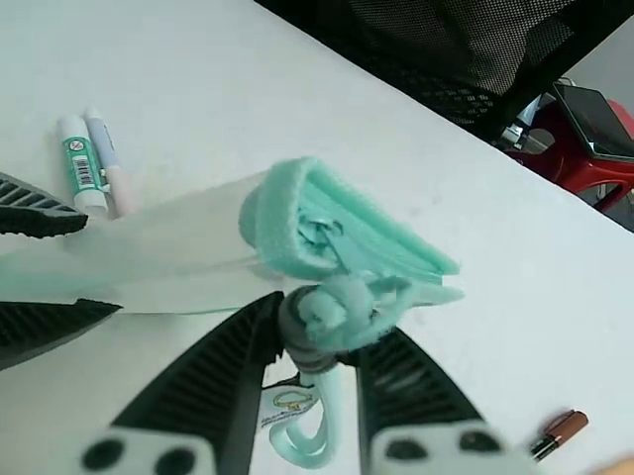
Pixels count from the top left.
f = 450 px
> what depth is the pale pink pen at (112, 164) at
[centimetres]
Roughly 32.0 centimetres.
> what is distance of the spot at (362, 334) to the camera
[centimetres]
Looks like 11.1 centimetres.
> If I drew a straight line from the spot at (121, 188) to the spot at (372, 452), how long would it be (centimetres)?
Close to 29.1 centimetres.
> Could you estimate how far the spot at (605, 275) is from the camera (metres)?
Somewhere near 0.451 metres.
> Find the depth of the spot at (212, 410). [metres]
About 0.087 metres.
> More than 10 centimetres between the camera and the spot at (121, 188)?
yep
